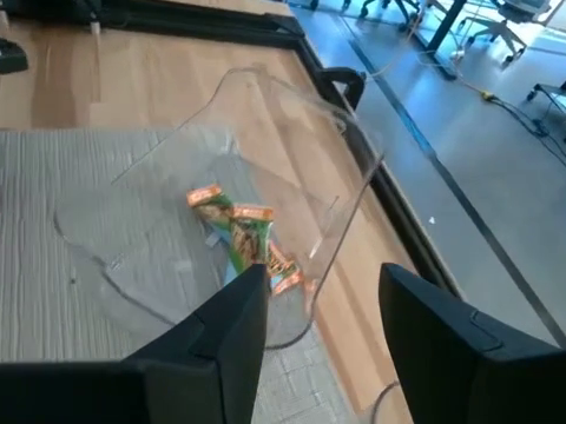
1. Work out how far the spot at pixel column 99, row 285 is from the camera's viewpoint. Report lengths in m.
0.303 meters or so.
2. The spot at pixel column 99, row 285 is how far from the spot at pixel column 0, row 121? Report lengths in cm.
My estimate is 21.5 centimeters.
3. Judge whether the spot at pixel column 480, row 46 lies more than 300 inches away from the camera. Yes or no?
no
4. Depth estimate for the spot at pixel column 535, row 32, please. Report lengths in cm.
It's 359.0 centimeters away.
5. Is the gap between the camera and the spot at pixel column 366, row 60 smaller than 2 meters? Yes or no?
no
